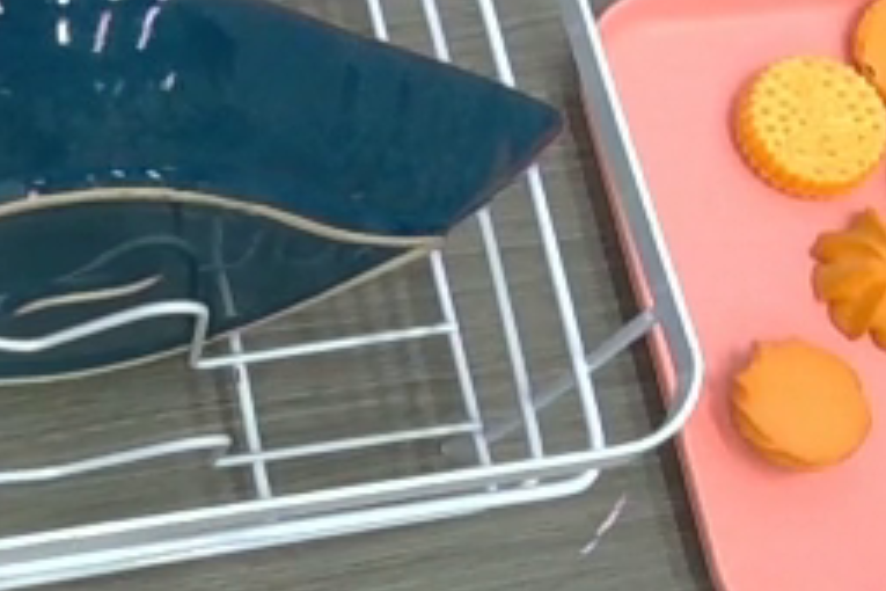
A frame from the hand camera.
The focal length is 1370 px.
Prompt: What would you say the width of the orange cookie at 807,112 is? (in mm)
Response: 46 mm

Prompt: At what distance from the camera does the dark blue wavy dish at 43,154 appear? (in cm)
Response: 25.9 cm

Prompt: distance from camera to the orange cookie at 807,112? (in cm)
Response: 42.3 cm

